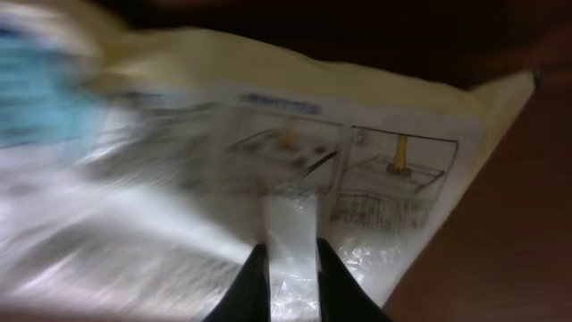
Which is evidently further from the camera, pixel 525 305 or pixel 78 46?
pixel 525 305

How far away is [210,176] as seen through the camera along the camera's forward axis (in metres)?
0.094

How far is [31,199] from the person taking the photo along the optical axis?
0.103 m

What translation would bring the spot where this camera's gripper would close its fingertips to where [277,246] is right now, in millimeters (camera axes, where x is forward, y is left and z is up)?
(8, 2, 4)

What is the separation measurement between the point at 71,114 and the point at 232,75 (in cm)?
5.3

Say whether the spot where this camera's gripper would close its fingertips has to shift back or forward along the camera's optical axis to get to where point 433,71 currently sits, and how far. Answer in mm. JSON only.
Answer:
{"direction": "forward", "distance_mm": 26}

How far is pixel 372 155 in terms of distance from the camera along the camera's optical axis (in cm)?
9.3

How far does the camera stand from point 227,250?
0.339ft

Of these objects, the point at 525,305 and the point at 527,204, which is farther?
the point at 525,305

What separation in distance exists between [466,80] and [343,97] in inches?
2.82

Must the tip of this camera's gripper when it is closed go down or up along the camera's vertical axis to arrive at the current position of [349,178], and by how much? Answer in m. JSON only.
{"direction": "up", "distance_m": 0.029}

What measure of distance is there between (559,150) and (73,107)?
8.25 inches

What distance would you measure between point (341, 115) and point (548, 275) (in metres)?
0.197

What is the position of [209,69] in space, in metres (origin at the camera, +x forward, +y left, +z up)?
(0.084, 0.021, 0.026)

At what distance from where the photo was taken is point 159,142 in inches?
3.60

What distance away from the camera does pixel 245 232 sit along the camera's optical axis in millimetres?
101

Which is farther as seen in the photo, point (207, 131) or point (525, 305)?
point (525, 305)

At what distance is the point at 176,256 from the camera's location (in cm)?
10.8

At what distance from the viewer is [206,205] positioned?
98 millimetres

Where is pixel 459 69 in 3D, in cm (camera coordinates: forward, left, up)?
(12.1, -7.4, 3.8)

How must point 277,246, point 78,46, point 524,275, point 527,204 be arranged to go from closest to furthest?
1. point 78,46
2. point 277,246
3. point 527,204
4. point 524,275

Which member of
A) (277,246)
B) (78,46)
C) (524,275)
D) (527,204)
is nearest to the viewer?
(78,46)

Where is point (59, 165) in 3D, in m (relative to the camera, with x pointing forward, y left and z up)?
(0.098, 0.077, -0.002)

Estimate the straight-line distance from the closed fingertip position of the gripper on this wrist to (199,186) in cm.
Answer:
3.8

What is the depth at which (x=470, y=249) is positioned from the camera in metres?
0.166

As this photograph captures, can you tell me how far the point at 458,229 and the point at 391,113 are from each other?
108 millimetres

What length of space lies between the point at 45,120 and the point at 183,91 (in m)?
0.048
